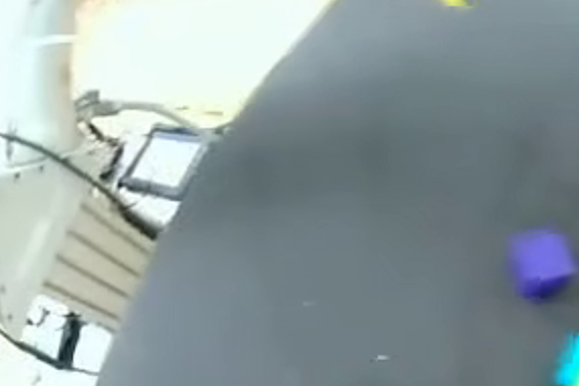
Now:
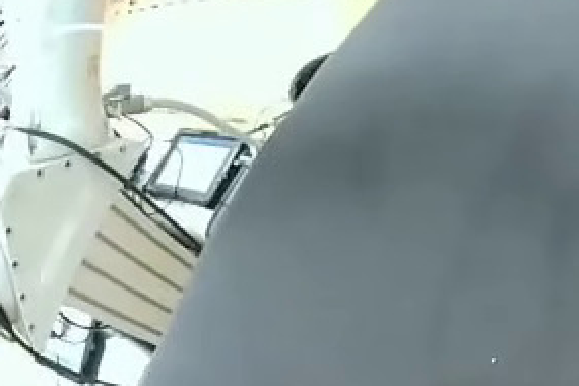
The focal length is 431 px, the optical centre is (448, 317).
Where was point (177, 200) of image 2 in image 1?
[150, 193]
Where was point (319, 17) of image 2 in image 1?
[296, 13]
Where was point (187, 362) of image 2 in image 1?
[137, 353]
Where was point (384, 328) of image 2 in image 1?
[296, 327]
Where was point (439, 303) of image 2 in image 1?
[343, 306]
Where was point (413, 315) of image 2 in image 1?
[320, 317]
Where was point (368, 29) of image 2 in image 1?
[312, 44]
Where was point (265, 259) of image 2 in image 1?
[202, 263]
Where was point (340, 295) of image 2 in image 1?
[261, 297]
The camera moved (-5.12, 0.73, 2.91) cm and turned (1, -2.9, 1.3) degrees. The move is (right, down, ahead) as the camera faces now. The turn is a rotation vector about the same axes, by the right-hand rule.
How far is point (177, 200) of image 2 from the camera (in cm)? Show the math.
In image 1: (150, 193)
Lens distortion: too large to triangulate
Depth ≈ 81.1 cm
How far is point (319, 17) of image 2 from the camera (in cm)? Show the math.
In image 1: (296, 13)
Lens distortion: too large to triangulate
Depth ≈ 151.2 cm
